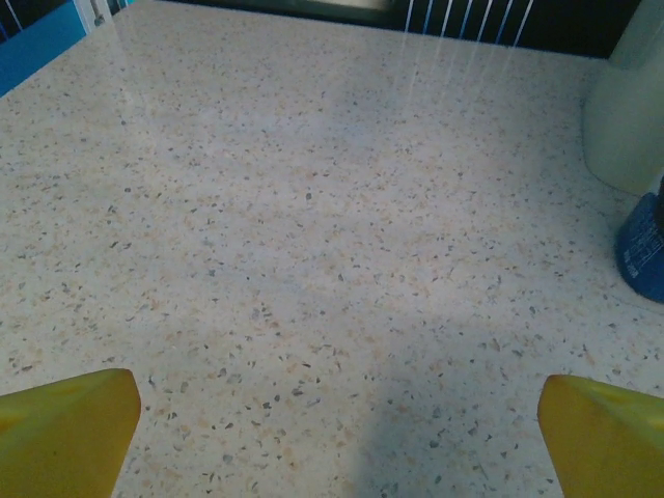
**Question:** distance from camera to the blue cup at <643, 244>? Round it. Answer in a sentence.
**Answer:** The z-distance from the camera to the blue cup at <643, 244> is 19 centimetres.

**Question:** Which is nearer to the camera, would you say: the pale container at <630, 104> or the spot at pixel <348, 427>? Answer in a sentence.
**Answer:** Of the pale container at <630, 104> and the spot at pixel <348, 427>, the one in front from the camera's view is the spot at pixel <348, 427>.

**Question:** Ranking the spot at pixel <423, 269> and the spot at pixel <44, 370> by distance from the camera, which comes out farther? Answer in a sentence.
**Answer:** Between the spot at pixel <423, 269> and the spot at pixel <44, 370>, the more distant from the lens is the spot at pixel <423, 269>.

**Question:** Judging from the image, how far is the spot at pixel <423, 269> from the blue cup at <643, 244>? Round it. Answer in a sentence.
**Answer:** The segment joining the spot at pixel <423, 269> and the blue cup at <643, 244> has a length of 10 centimetres.

**Question:** What's the range from the camera to the spot at pixel <371, 44>? Round it. Answer in a sentence.
**Answer:** From the lens, the spot at pixel <371, 44> is about 37 centimetres away.

**Question:** From this vantage point, how far off is the spot at pixel <366, 36>? Round it. Answer in a sentence.
**Answer:** The camera is separated from the spot at pixel <366, 36> by 38 centimetres.

**Question:** which of the spot at pixel <247, 82> and the spot at pixel <319, 199> does the camera see from farther away
Answer in a sentence.
**Answer:** In terms of distance to the camera, between the spot at pixel <247, 82> and the spot at pixel <319, 199> the larger belongs to the spot at pixel <247, 82>.

